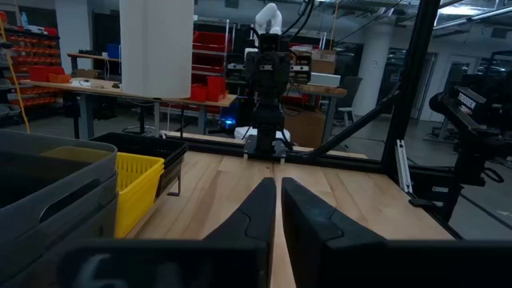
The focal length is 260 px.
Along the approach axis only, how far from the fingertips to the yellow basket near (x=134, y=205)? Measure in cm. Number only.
16.8
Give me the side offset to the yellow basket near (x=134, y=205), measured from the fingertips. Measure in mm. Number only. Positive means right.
-159
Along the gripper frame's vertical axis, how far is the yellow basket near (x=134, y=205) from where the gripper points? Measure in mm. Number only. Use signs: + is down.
115
